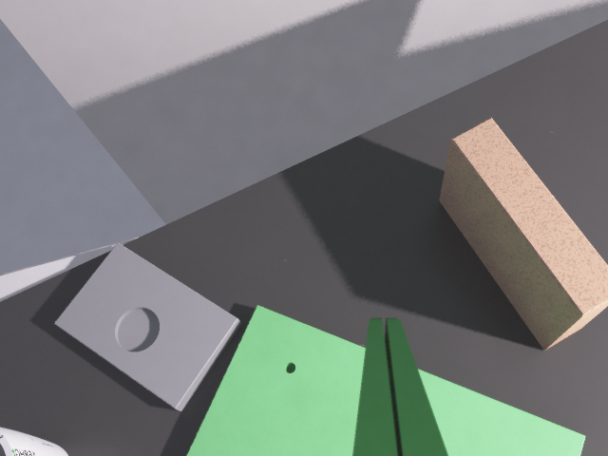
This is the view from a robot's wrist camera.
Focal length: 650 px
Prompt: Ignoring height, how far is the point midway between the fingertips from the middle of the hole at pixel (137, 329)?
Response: 15 centimetres.

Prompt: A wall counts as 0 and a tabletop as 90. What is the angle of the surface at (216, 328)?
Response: 90°.

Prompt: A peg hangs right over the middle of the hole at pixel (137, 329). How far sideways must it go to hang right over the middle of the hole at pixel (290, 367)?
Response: 9 centimetres.

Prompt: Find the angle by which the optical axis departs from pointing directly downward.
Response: 23°.

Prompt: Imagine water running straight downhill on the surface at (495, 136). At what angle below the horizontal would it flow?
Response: 0°.

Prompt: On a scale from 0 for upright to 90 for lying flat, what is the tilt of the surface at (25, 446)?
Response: 2°.

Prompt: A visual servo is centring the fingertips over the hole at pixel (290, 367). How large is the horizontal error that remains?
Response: 6 centimetres.

